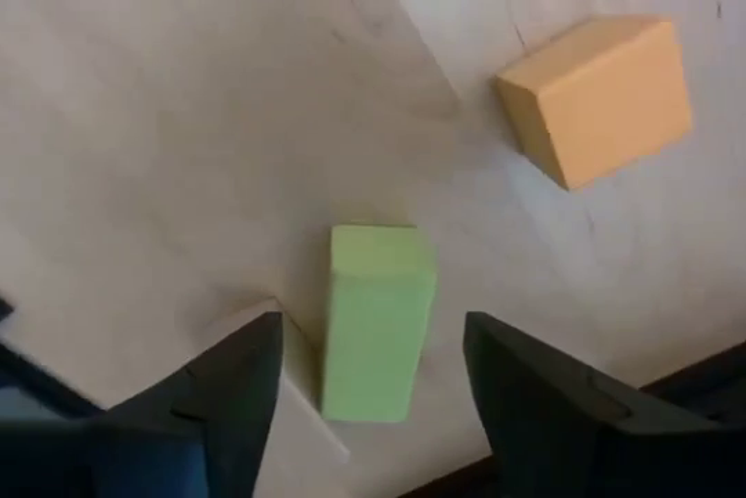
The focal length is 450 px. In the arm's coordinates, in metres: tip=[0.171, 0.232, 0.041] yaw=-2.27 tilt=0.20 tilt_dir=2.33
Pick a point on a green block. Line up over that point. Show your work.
Green block: at (381, 255)
Where the gripper would land: (370, 280)
Error right in the image ≈ 0.004 m
Error up in the image ≈ 0.002 m
Image right, in the arm's axes = (cos(yaw), sin(yaw)) = (cos(-2.27), sin(-2.27)) = (-0.644, -0.765)
Image up, in the arm's axes = (-sin(yaw), cos(yaw)) = (0.765, -0.644)
Move = error right * image right + error up * image up = 0.004 * (-0.644, -0.765) + 0.002 * (0.765, -0.644) = (-0.001, -0.004) m
Target = tip + move = (0.171, 0.232) + (-0.001, -0.004) = (0.170, 0.228) m
Distance to move = sqrt((-0.001)^2 + (-0.004)^2) = 0.004 m
Lined up to begin with (within 0.02 m)? 0.004 < 0.02, so yes
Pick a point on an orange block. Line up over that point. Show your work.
Orange block: at (594, 91)
Where the gripper would land: (370, 280)
Error right in the image ≈ 0.048 m
Error up in the image ≈ 0.051 m
Image right, in the arm's axes = (cos(yaw), sin(yaw)) = (cos(-2.27), sin(-2.27)) = (-0.644, -0.765)
Image up, in the arm's axes = (-sin(yaw), cos(yaw)) = (0.765, -0.644)
Move = error right * image right + error up * image up = 0.048 * (-0.644, -0.765) + 0.051 * (0.765, -0.644) = (0.008, -0.070) m
Target = tip + move = (0.171, 0.232) + (0.008, -0.070) = (0.179, 0.162) m
Distance to move = sqrt(0.008^2 + (-0.070)^2) = 0.070 m
Lined up to begin with (within 0.02 m)? 0.070 >= 0.02, so no
